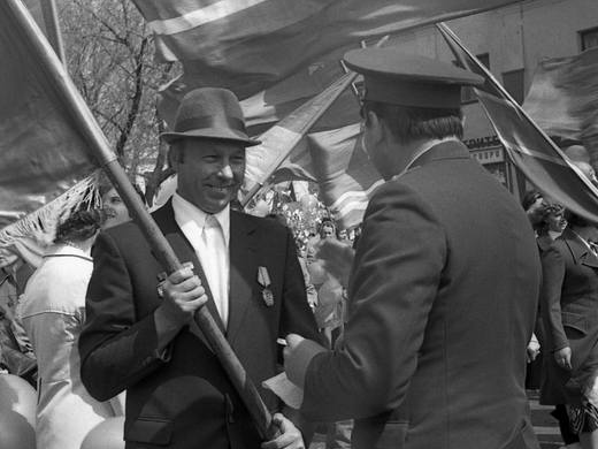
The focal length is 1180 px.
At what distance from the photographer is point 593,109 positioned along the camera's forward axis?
779 cm

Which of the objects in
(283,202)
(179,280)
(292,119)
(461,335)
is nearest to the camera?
(461,335)

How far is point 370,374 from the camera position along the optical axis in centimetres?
286

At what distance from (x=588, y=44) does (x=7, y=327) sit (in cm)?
2278

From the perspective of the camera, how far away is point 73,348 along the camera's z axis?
5.61m

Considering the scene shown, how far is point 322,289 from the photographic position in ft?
29.2

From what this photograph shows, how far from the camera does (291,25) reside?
194 inches

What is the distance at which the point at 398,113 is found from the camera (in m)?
3.17

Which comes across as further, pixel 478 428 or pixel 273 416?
pixel 273 416

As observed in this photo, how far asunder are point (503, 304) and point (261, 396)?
1055mm

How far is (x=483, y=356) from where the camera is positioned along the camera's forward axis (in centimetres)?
301

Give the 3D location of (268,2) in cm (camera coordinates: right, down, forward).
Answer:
(-13, -93, 493)

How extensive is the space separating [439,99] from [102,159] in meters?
1.18

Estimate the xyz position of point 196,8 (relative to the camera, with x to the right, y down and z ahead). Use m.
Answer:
(-0.43, -0.91, 4.96)

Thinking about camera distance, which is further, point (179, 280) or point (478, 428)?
point (179, 280)

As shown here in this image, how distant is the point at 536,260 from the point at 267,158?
15.5ft

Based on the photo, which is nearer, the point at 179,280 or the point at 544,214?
the point at 179,280

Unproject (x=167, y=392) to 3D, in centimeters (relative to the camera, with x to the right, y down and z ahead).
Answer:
(-41, 52, 371)

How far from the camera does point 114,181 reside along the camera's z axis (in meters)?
3.70

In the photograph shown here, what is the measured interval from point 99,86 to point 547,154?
2880 centimetres

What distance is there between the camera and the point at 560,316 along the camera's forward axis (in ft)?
26.0

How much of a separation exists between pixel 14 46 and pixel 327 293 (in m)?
5.13

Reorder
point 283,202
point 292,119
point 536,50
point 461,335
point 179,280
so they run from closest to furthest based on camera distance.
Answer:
1. point 461,335
2. point 179,280
3. point 292,119
4. point 283,202
5. point 536,50
